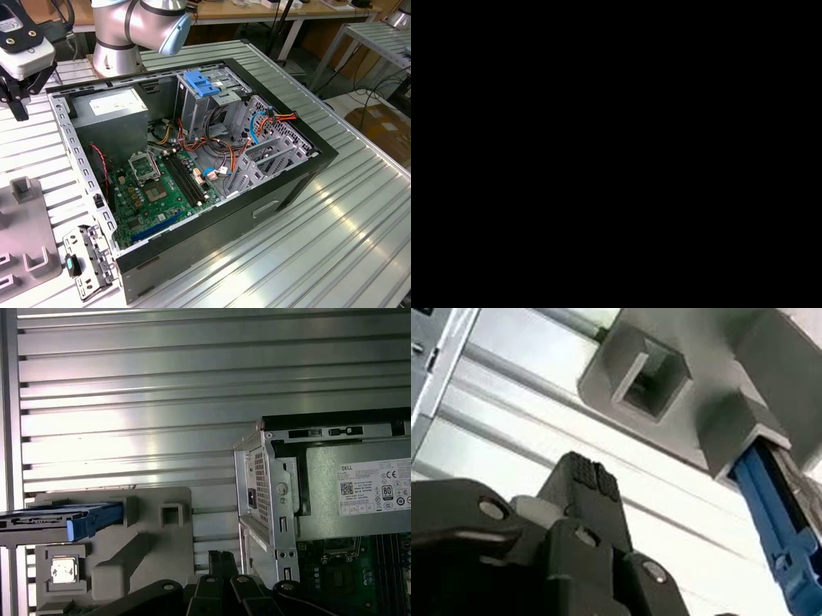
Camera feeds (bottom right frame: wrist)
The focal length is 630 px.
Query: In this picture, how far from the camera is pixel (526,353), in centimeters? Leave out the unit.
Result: 34.8
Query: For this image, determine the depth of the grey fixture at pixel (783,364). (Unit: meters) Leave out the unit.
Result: 0.292
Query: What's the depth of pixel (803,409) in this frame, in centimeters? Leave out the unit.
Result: 24.7
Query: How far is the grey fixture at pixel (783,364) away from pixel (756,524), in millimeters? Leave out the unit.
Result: 71
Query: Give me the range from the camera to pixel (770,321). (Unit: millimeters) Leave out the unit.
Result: 332
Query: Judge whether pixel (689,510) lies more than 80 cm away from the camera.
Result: no
